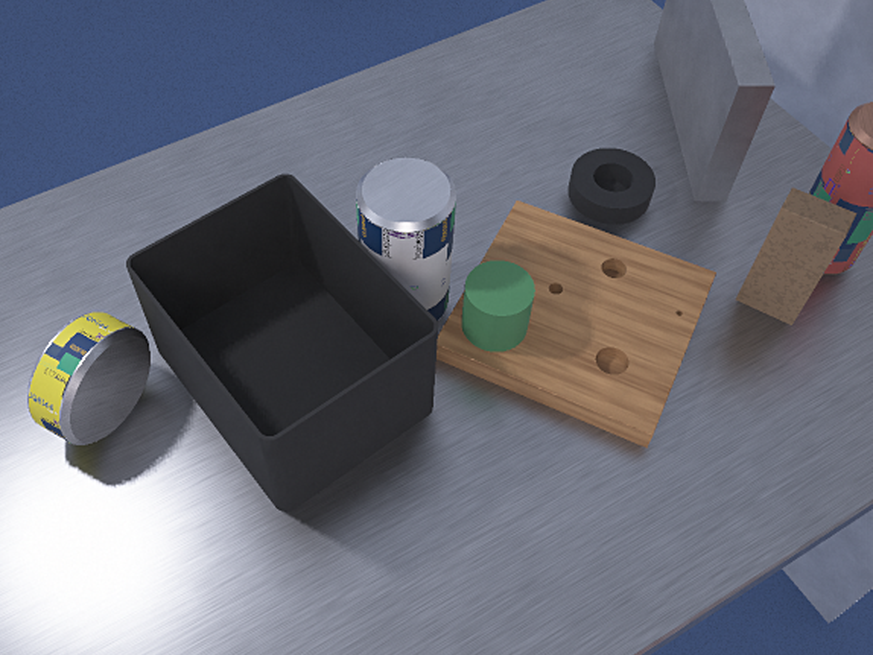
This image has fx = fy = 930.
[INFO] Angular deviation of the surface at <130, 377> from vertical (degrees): 0
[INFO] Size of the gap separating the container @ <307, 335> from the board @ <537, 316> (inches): 1
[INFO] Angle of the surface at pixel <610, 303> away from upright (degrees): 90
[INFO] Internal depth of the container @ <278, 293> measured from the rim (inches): 4
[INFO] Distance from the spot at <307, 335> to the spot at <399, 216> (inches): 5
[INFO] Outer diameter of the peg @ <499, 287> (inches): 2
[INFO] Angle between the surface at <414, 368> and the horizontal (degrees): 90
